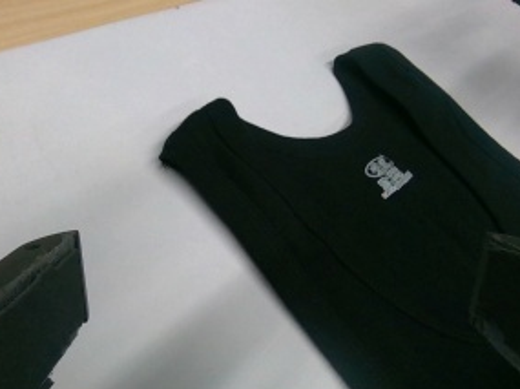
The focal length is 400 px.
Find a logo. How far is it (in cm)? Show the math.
Position in the image: (380, 168)
Opposite edges: (376, 157), (399, 188)
Apparent span = √((399 - 376)² + (188 - 157)²) = 39 px
Actual span ≈ 2.3 cm
Depth = focal length × actual span / apparent span = 400 × 2.3 / 39 = 23.6 cm
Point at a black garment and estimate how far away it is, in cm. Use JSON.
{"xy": [364, 258], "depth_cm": 19.3}
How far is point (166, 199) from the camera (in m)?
0.183
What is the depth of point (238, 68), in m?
0.250
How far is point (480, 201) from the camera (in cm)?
24.0
